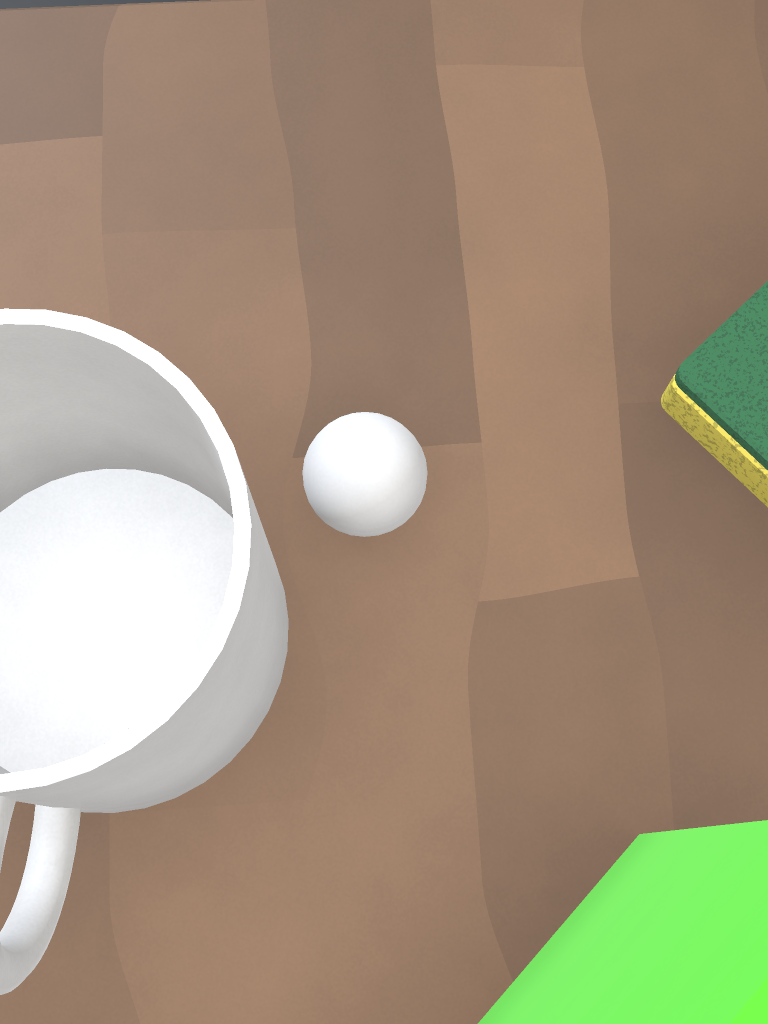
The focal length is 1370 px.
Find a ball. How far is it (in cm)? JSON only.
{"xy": [365, 474], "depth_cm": 31.4}
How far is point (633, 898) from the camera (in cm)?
26.4
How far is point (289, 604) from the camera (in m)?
0.337
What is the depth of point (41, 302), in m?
0.356
